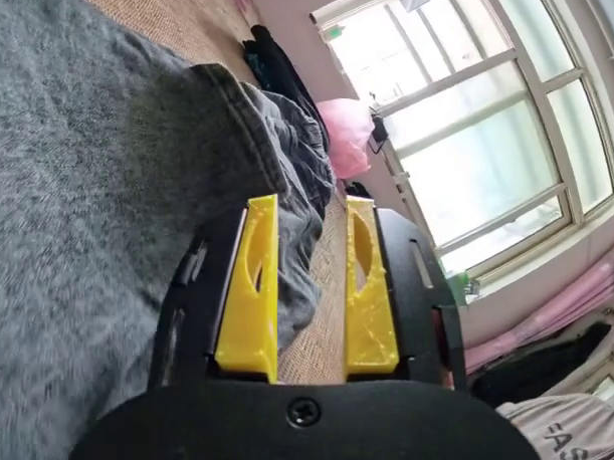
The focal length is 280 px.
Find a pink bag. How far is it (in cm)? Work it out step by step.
Pixel: (348, 122)
Opposite edges: (341, 98), (358, 173)
Size in pixels = sqrt((358 - 341)^2 + (173 - 98)^2) = 77 px
Physical size ≈ 28.6 cm
Depth = focal length * physical size / size in pixels = 280 * 28.6 / 77 = 104.0 cm
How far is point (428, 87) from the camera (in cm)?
146.5
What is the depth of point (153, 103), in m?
0.192
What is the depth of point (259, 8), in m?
1.382
